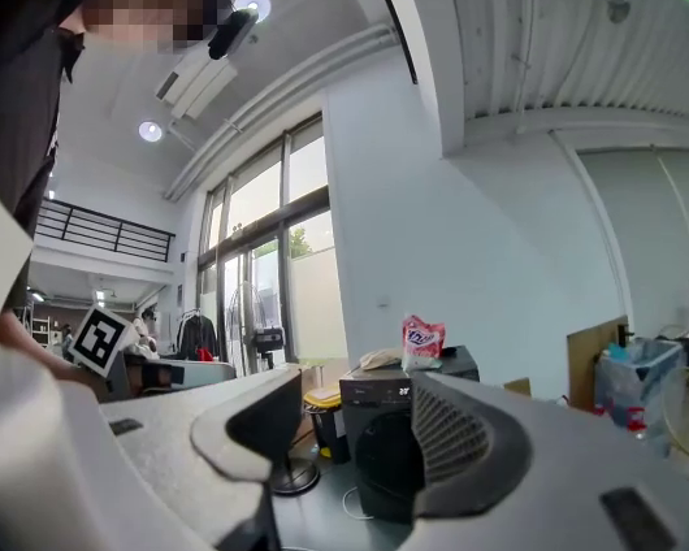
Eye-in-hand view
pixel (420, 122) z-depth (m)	1.66
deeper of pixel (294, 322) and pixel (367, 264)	pixel (294, 322)
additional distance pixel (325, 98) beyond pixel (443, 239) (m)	0.99
